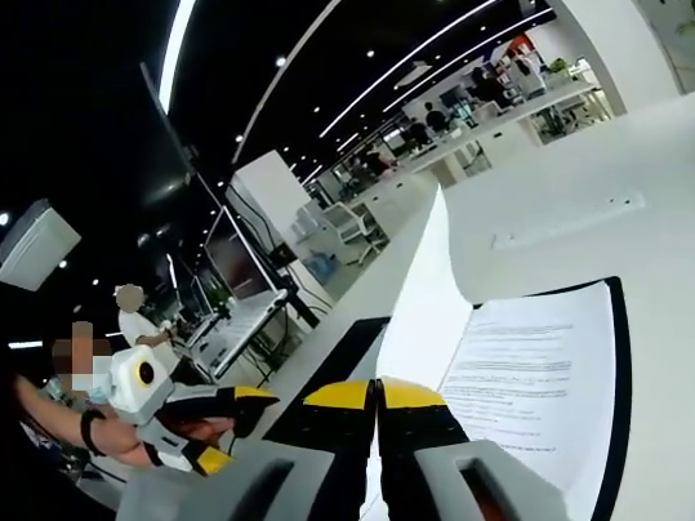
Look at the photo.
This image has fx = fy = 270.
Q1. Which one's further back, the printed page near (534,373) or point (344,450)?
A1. printed page near (534,373)

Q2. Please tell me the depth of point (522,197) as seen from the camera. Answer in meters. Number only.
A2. 0.513

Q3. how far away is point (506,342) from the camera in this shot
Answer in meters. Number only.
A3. 0.242

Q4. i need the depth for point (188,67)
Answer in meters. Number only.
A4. 1.951

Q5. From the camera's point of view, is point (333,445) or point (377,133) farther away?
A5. point (377,133)

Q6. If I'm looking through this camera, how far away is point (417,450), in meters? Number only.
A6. 0.059

